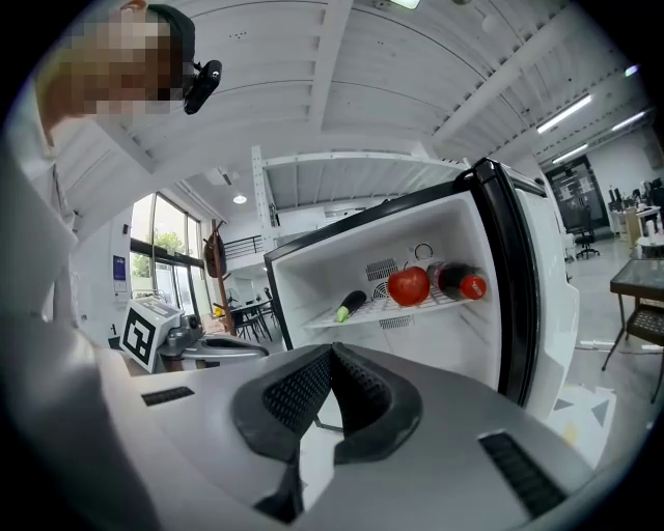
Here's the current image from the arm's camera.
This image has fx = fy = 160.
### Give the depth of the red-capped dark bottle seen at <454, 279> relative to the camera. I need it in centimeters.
approximately 18.9 cm

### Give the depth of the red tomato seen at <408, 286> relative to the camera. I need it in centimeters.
approximately 25.6 cm

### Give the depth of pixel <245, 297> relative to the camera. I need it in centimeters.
approximately 527.8 cm

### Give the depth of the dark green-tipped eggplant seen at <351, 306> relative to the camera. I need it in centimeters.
approximately 34.2 cm

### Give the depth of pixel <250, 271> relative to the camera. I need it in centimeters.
approximately 571.9 cm

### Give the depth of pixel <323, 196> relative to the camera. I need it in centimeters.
approximately 128.1 cm

